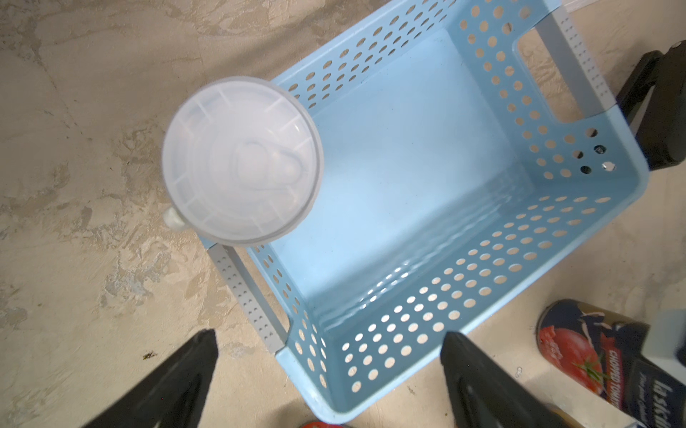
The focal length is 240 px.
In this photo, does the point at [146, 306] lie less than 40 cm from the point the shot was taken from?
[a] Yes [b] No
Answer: [a] Yes
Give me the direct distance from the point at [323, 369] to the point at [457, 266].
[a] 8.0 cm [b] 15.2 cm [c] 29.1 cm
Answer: [b] 15.2 cm
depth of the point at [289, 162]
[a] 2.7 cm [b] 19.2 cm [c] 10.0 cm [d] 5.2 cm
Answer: [c] 10.0 cm
